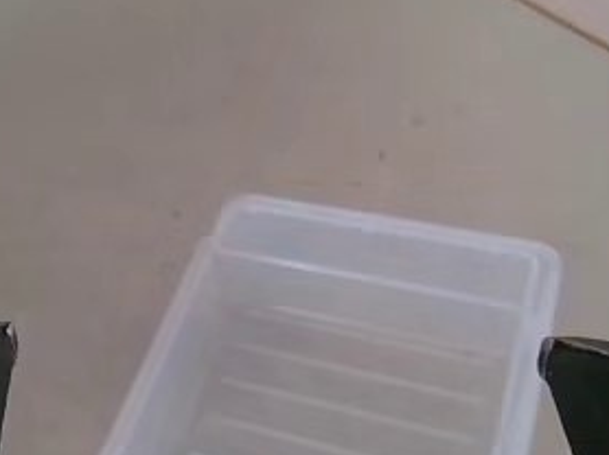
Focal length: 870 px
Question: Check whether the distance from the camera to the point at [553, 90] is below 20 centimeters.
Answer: no

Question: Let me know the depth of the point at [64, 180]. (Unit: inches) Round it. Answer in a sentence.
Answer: The range from the camera to the point at [64, 180] is 12 inches.

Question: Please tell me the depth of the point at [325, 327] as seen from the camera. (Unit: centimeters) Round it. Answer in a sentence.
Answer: Seen from the camera, the point at [325, 327] lies at a depth of 27 centimeters.

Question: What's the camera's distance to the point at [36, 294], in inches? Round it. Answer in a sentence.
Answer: Seen from the camera, the point at [36, 294] lies at a depth of 11 inches.

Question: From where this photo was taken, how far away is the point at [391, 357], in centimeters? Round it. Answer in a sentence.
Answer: From the viewpoint of this photo, the point at [391, 357] is 26 centimeters away.

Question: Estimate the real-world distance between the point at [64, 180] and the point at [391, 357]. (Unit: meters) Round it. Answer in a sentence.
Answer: The 3D distance between the point at [64, 180] and the point at [391, 357] comes to 0.14 meters.

